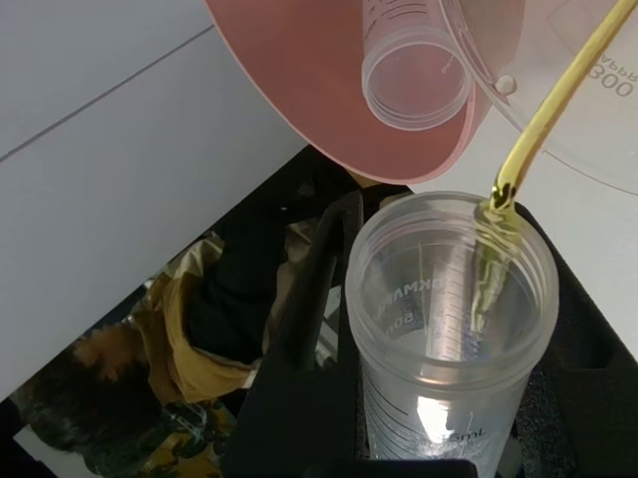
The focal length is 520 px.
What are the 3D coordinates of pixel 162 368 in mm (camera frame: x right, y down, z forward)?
(-360, 304, 1266)

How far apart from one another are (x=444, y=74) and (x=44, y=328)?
549 mm

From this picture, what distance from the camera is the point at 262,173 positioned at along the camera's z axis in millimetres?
725

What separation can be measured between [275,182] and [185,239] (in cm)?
40.0

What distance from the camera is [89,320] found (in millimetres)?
645

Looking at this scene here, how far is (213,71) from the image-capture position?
1.456ft

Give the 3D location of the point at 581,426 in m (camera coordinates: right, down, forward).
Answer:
(0.036, 0.026, 0.066)

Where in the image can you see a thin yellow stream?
[565, 86]

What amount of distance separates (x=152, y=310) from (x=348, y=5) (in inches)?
45.86

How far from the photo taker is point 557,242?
28.9 cm

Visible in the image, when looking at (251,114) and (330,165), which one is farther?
(330,165)

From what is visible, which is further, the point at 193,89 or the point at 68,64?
the point at 193,89

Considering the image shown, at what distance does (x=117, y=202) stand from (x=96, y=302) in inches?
7.22

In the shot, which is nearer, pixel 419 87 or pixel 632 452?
pixel 632 452

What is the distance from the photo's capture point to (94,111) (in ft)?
1.22

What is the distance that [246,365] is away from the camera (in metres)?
1.17

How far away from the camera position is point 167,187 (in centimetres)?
54.2

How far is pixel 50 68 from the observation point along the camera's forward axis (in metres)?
0.32
